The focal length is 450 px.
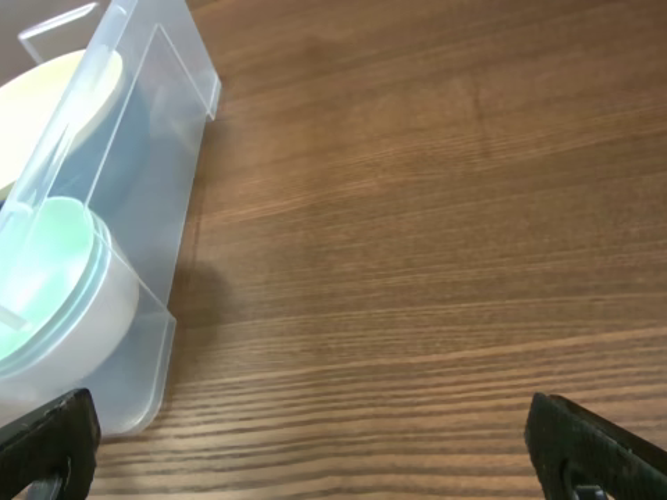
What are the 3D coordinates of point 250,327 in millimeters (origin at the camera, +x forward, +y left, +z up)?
(271, 50, -46)

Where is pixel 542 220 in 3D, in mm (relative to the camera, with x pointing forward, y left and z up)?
(256, -118, 17)

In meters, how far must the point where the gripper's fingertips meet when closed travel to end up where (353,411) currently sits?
0.140

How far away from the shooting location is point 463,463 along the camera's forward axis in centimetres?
20.0

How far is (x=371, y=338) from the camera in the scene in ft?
0.806

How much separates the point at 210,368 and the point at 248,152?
18.1cm

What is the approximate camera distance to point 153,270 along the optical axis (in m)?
0.287

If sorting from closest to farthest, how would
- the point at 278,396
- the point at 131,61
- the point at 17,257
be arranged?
the point at 17,257 → the point at 278,396 → the point at 131,61

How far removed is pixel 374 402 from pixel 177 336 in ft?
0.438

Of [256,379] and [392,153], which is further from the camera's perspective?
[392,153]

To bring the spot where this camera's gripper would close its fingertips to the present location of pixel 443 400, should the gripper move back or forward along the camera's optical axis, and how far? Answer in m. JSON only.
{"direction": "forward", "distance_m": 0.122}

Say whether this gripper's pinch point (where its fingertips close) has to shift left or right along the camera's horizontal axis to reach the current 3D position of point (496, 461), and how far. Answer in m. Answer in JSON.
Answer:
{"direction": "right", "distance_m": 0.073}

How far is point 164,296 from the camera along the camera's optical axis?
297 millimetres

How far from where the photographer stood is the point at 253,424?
23.7cm

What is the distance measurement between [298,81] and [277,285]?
21.1cm

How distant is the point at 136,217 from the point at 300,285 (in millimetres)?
107

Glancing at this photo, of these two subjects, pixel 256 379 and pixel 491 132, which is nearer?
pixel 256 379

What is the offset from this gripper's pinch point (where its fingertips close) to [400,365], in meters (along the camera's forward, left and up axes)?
(0.137, -0.037, -0.025)

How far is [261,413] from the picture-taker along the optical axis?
239 mm

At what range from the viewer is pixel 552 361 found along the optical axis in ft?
0.700

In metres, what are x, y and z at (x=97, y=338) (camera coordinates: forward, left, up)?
(0.198, 0.105, -0.039)

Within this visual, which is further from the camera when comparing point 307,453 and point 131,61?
point 131,61

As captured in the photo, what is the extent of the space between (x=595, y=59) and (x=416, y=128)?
132 millimetres

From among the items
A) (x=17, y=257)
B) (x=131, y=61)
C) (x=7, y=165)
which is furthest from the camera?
(x=7, y=165)

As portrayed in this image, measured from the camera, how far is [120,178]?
25.5 cm

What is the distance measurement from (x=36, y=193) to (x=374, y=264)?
174mm

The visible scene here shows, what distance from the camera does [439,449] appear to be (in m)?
0.206
